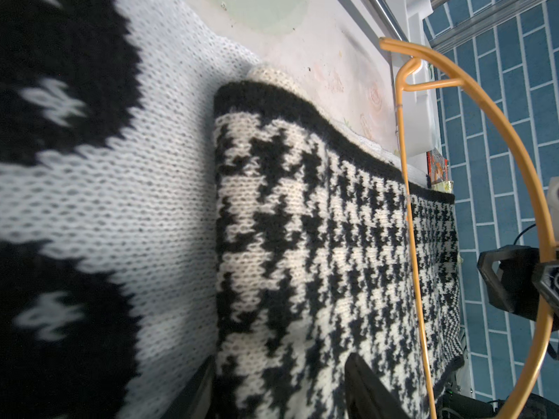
Measured from the camera, the farther of the spot at pixel (120, 403) and the spot at pixel (307, 178) is the spot at pixel (307, 178).
Along the camera's viewing axis, the spot at pixel (389, 387) is 0.149 m out.
The spot at pixel (111, 131) is at a depth of 0.071 m.
The spot at pixel (172, 303) appears at a camera distance of 0.077 m.
